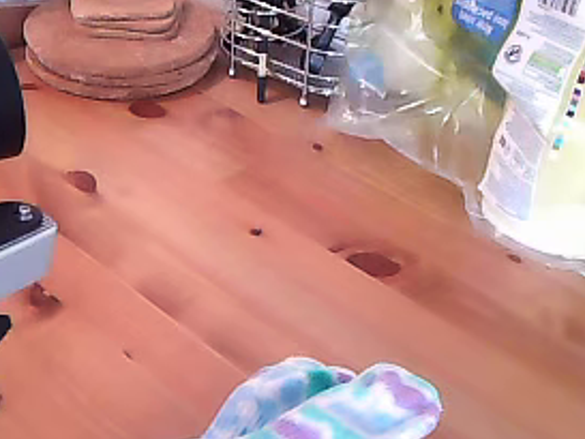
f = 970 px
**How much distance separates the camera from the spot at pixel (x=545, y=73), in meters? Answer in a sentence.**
The spot at pixel (x=545, y=73) appears at a camera distance of 0.665m.

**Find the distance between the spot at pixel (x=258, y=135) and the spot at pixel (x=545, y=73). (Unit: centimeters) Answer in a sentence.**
Measured point to point, the spot at pixel (x=258, y=135) and the spot at pixel (x=545, y=73) are 27.1cm apart.

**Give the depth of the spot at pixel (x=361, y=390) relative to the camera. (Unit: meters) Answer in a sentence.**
The range from the camera to the spot at pixel (x=361, y=390) is 0.530m.

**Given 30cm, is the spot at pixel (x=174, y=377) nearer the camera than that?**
nope

